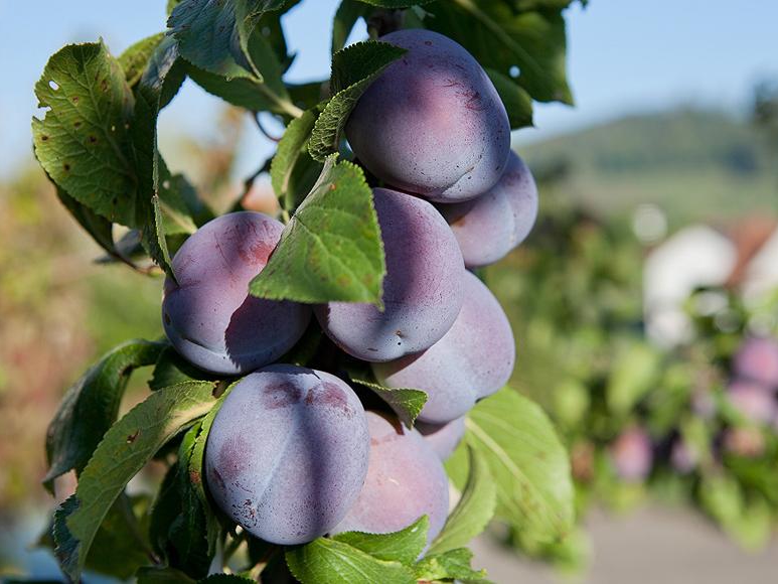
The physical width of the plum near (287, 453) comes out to 4 cm.
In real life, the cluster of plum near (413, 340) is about 14 cm long.
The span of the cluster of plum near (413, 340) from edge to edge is 9 cm.
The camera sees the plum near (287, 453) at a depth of 34 cm.
